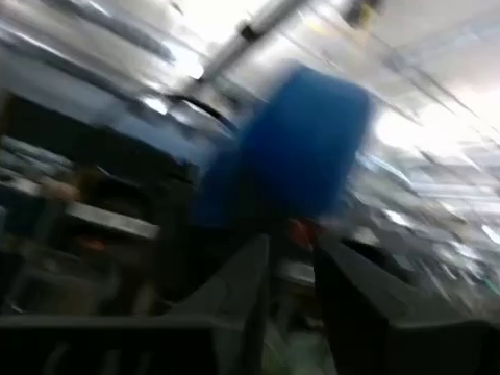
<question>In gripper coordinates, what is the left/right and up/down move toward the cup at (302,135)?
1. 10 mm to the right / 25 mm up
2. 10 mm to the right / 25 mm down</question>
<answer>1</answer>
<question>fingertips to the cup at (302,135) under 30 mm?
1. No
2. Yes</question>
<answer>1</answer>
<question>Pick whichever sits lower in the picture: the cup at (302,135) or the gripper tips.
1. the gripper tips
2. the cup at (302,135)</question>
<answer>1</answer>
